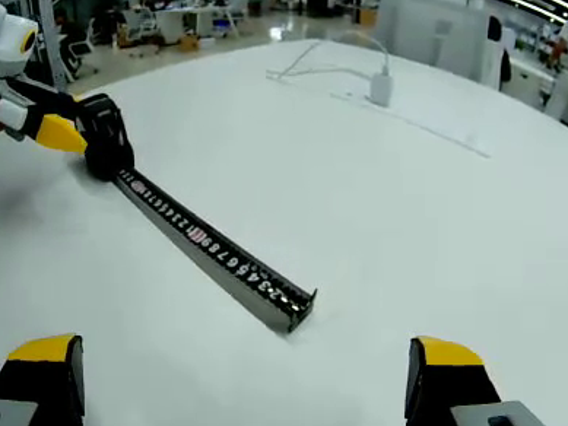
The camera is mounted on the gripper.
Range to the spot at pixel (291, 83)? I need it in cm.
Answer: 52.4
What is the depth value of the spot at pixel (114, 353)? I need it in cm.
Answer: 15.3
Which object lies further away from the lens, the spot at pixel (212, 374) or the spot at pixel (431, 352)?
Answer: spot at pixel (212, 374)
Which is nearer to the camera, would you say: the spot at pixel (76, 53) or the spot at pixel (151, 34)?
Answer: spot at pixel (76, 53)
